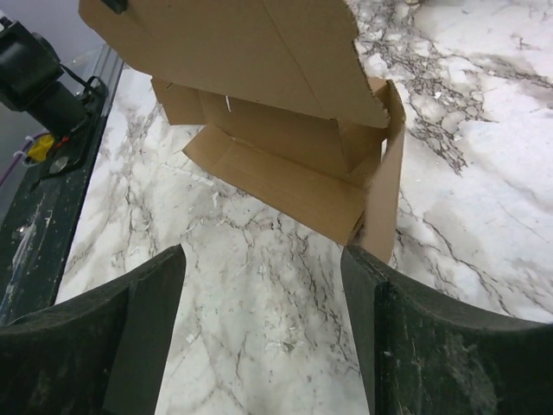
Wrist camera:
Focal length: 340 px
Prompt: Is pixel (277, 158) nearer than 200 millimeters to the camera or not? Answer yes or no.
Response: no

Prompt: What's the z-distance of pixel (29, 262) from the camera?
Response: roughly 377 millimeters

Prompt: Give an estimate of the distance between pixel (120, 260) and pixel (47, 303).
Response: roughly 86 millimeters

